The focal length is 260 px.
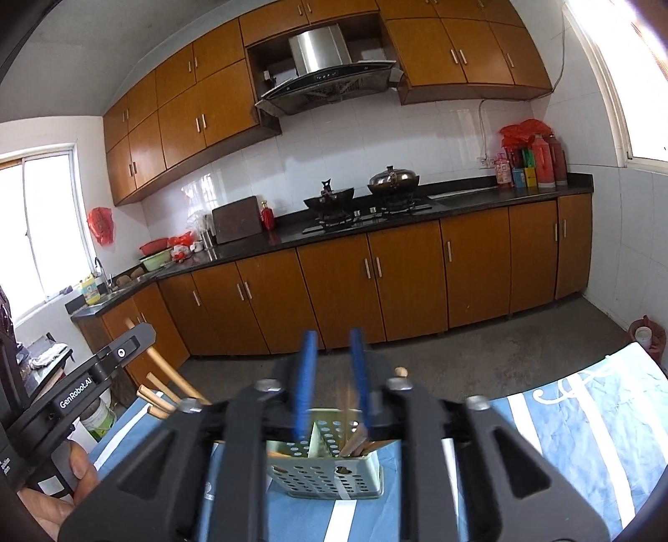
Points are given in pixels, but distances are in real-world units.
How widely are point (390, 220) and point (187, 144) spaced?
140.1cm

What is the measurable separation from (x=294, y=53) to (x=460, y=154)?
1.285 m

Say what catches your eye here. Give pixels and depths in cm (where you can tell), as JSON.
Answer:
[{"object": "green perforated utensil holder", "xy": [330, 463], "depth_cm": 18.7}, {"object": "blurred chopstick", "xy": [349, 411], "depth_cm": 23.1}, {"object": "red bin", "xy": [645, 334]}, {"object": "blue-and-white striped cloth", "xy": [585, 421]}]

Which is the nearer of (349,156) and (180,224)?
(349,156)

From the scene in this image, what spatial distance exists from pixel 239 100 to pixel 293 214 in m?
0.889

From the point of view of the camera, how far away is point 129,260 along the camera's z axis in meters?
1.785

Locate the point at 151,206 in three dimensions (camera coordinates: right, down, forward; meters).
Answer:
(-1.753, -0.624, 1.976)

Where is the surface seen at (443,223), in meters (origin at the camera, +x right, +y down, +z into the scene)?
(0.534, -0.232, 1.163)

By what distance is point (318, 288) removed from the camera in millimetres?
1370

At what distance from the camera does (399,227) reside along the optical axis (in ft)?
3.943

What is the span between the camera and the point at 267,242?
4.720 ft

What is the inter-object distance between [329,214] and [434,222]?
0.616 metres

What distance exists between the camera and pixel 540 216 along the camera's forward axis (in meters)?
1.046

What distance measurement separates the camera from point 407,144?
1.541m

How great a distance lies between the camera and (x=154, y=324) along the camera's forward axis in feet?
4.738

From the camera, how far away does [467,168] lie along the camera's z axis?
59.91 inches

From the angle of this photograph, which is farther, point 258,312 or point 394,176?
point 258,312

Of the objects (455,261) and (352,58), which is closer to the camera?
(455,261)
